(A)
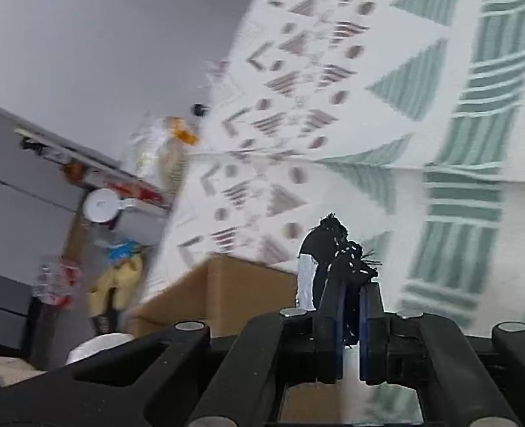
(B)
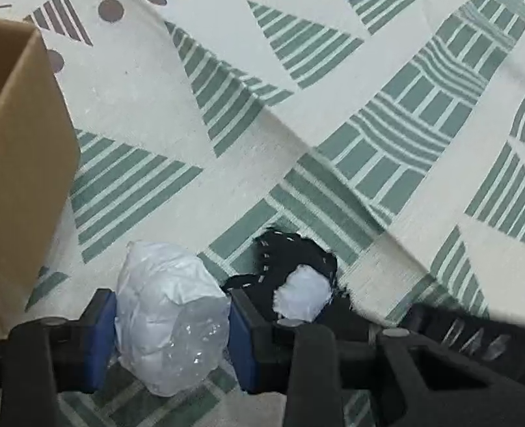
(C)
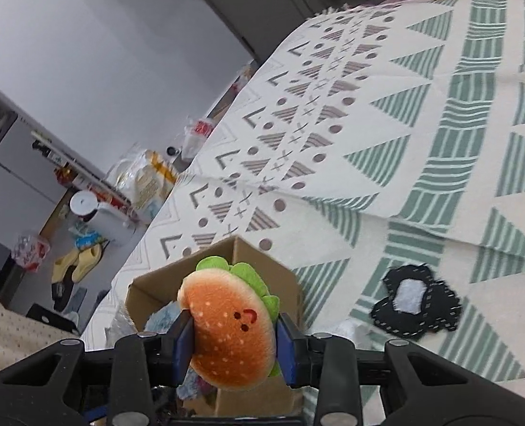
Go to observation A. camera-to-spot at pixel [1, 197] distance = 227.4 cm
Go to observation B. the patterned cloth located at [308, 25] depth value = 29.2 cm
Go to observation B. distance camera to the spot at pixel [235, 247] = 21.7 cm
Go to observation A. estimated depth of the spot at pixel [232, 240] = 46.7 cm
